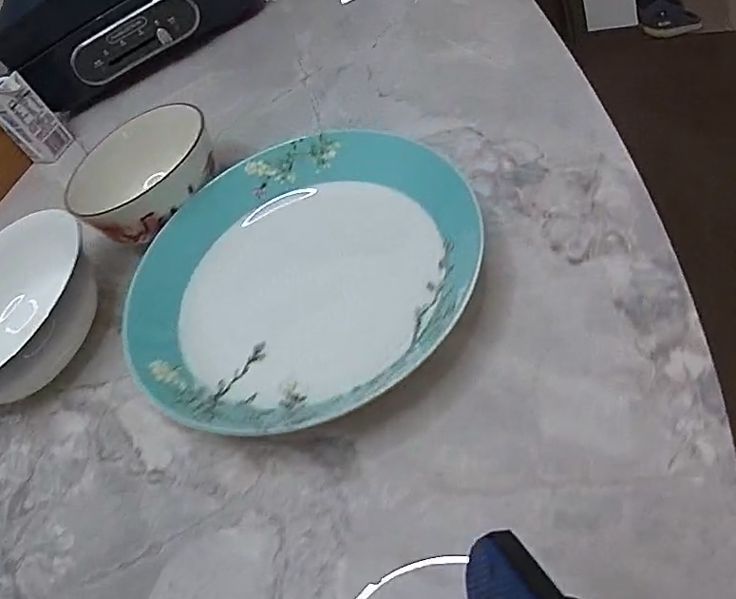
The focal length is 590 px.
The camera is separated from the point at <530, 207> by thirty-one centimetres.
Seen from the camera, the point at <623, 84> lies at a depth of one hundred forty-six centimetres.
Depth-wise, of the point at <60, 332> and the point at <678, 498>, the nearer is the point at <678, 498>.
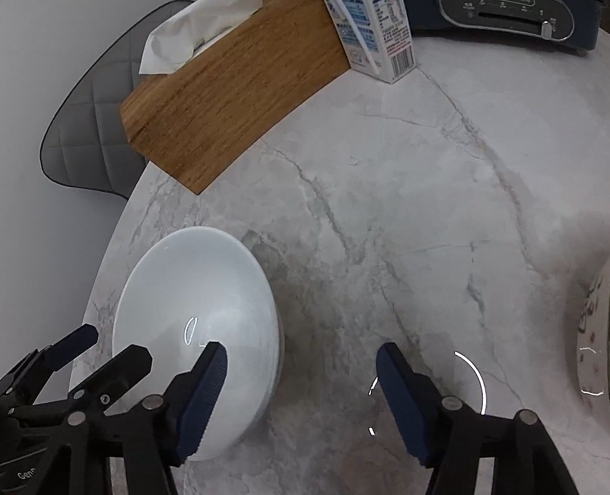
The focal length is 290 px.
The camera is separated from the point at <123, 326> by fifteen centimetres.
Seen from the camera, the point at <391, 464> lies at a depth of eleven centimetres.
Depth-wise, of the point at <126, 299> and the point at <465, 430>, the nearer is the point at <465, 430>.
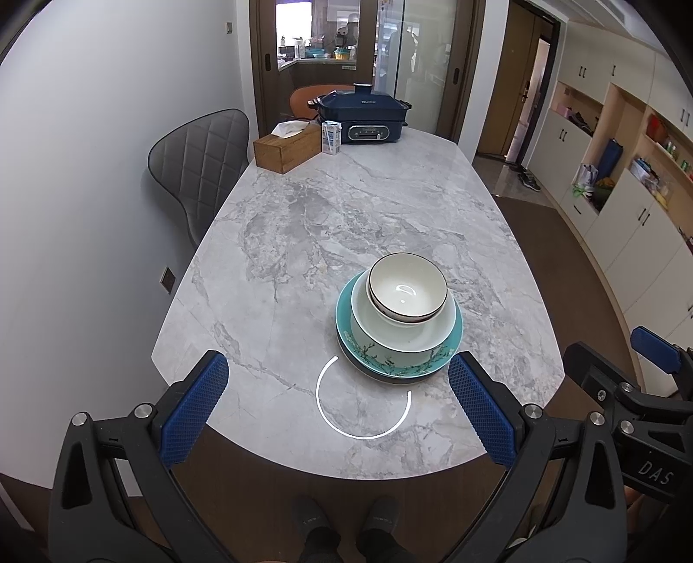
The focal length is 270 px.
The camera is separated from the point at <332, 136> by seventy-nine centimetres.
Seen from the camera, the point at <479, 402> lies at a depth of eight centimetres.
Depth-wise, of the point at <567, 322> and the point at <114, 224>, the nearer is the point at <114, 224>.
